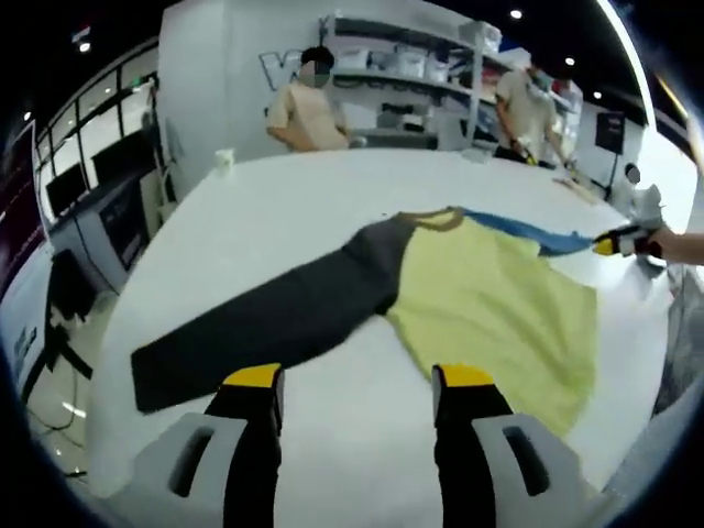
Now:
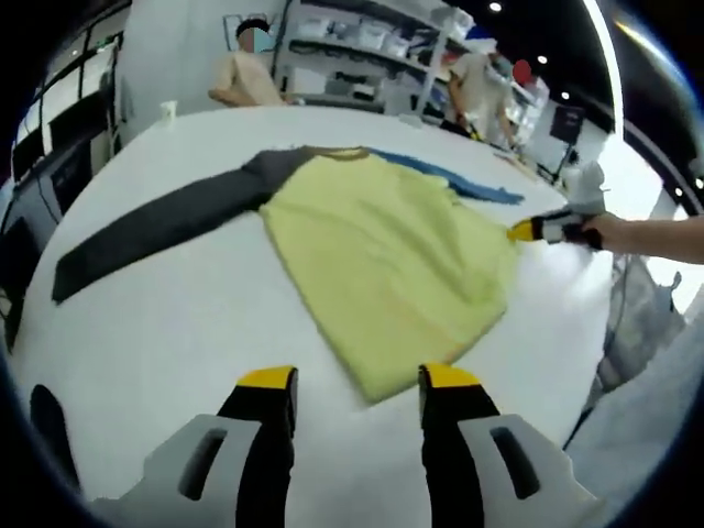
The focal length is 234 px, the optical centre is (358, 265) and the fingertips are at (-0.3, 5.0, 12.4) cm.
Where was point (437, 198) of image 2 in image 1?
[534, 270]
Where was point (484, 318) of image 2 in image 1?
[581, 398]
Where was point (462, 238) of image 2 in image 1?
[561, 316]
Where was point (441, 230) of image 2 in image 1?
[544, 311]
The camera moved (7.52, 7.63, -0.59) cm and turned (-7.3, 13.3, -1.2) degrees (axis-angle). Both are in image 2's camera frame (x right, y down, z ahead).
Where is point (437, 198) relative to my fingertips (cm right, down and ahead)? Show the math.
Same point in image 1: (534, 270)
Lens distortion: too large to triangulate
Depth by eye ≈ 31.6 cm
Right of the camera ≈ 11.5 cm
Down from the camera ≈ -9.7 cm
From the fingertips = (right, down, depth) - fingertips = (11.5, -9.7, 31.6) - (-0.3, 5.0, 12.4) = (11.8, -14.7, 19.2) cm
Between the fingers? no
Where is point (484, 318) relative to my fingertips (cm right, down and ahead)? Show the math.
Same point in image 1: (581, 398)
Lens distortion: too large to triangulate
Depth by eye ≈ 20.5 cm
Right of the camera ≈ 12.6 cm
Down from the camera ≈ 5.3 cm
From the fingertips = (right, down, depth) - fingertips = (12.6, 5.3, 20.5) - (-0.3, 5.0, 12.4) = (12.9, 0.3, 8.1) cm
Between the fingers? no
